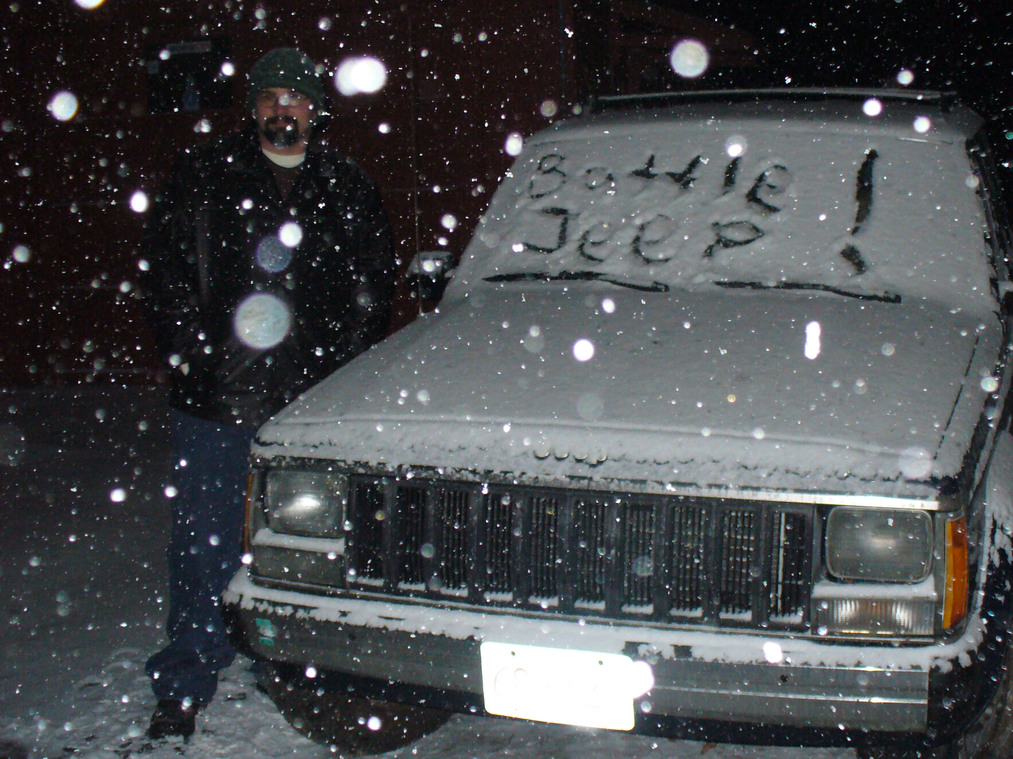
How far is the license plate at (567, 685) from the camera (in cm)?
264.7
